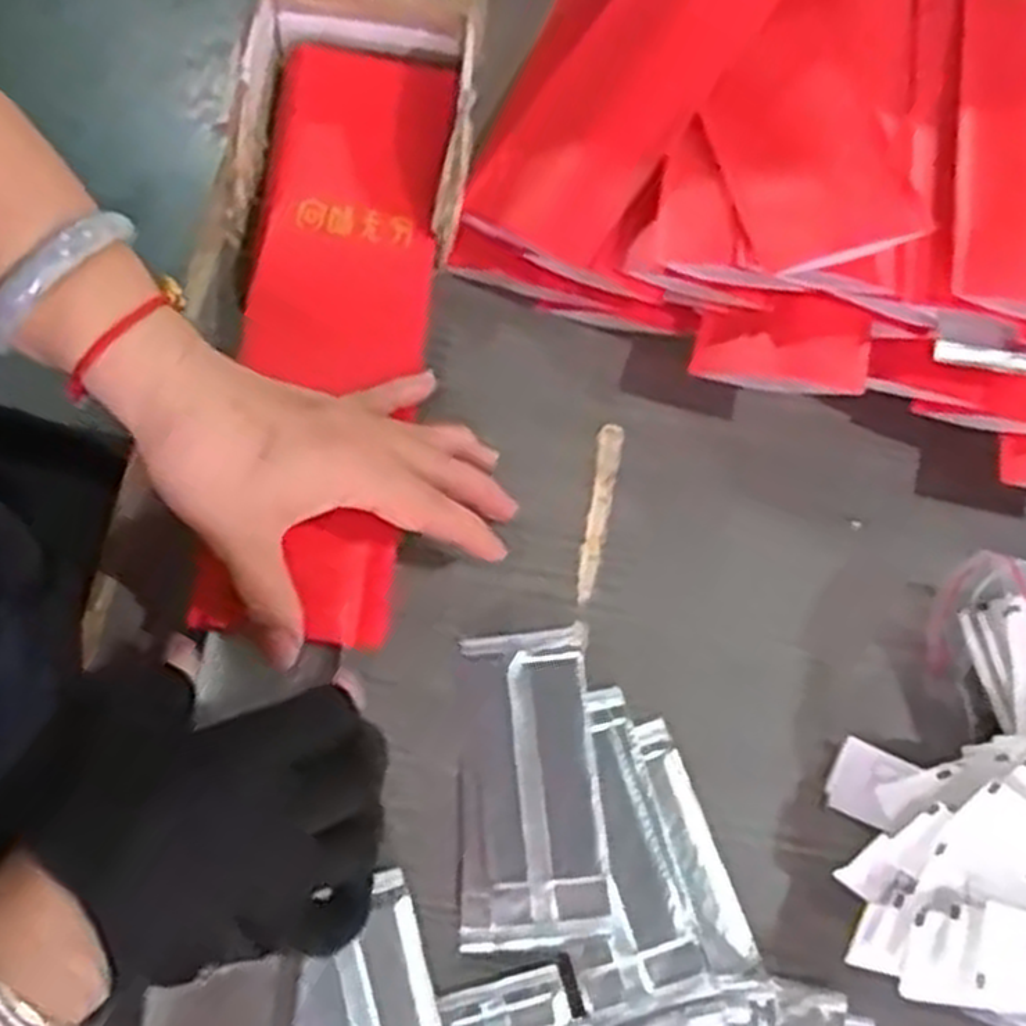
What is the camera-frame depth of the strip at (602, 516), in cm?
49.5
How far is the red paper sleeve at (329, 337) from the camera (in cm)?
48.4
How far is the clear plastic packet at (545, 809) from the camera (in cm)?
44.9
